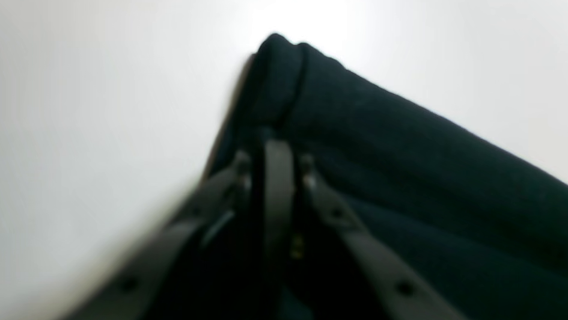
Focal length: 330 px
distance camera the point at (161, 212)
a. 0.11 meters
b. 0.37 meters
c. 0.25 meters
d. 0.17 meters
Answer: a.
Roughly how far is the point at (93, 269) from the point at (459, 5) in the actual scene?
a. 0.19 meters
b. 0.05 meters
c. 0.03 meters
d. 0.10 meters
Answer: a.
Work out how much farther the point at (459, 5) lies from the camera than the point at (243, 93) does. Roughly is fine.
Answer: 0.04 meters
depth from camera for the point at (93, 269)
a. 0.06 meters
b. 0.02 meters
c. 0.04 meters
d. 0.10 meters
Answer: d.
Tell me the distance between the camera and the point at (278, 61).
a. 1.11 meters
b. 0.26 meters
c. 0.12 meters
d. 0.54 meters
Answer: c.
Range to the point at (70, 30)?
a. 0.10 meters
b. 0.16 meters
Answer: a.
